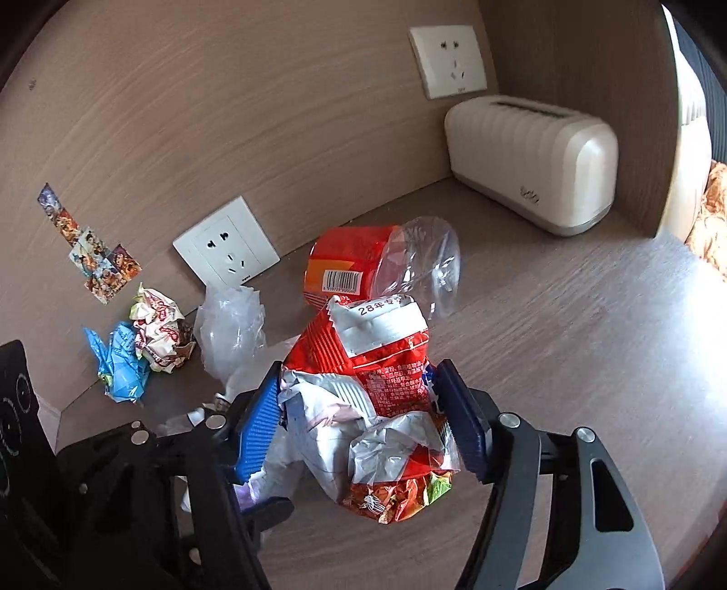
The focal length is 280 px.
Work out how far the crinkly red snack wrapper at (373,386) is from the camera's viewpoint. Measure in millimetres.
About 102 mm
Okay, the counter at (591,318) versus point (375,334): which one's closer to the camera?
Point (375,334)
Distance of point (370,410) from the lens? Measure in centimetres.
About 10.2 cm
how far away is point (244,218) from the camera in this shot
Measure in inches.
About 9.5 in
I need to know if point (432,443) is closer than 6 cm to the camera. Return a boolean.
False
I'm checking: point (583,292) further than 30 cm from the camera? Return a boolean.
False
